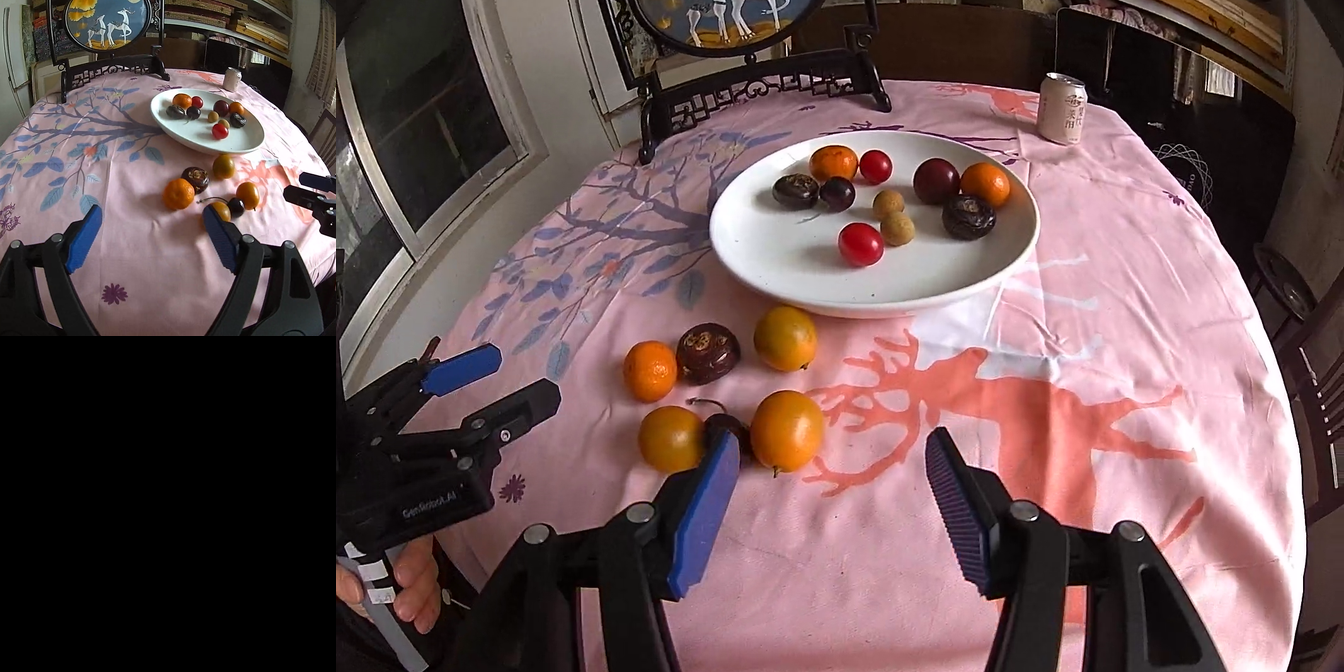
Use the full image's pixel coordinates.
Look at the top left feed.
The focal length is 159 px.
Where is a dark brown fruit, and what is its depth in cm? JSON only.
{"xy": [196, 179], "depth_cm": 20.8}
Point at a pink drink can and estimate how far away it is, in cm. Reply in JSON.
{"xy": [232, 79], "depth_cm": 47.9}
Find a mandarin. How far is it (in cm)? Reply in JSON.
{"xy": [177, 194], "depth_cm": 18.2}
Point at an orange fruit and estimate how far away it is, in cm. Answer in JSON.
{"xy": [247, 195], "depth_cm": 18.0}
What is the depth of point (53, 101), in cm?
41.9
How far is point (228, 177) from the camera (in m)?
0.22
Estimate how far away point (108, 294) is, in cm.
11.8
